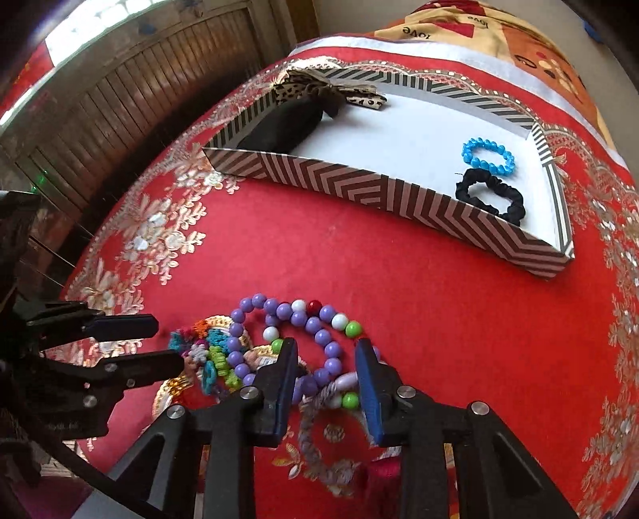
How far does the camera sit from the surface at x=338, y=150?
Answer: Its depth is about 21.0 cm.
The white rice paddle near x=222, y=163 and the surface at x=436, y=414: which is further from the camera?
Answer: I don't see any white rice paddle in this image.
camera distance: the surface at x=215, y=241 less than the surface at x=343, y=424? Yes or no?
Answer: no
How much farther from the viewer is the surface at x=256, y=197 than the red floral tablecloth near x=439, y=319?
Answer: 6.6 cm, approximately.
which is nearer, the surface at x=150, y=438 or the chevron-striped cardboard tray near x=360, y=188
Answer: It looks like the surface at x=150, y=438 is nearer.
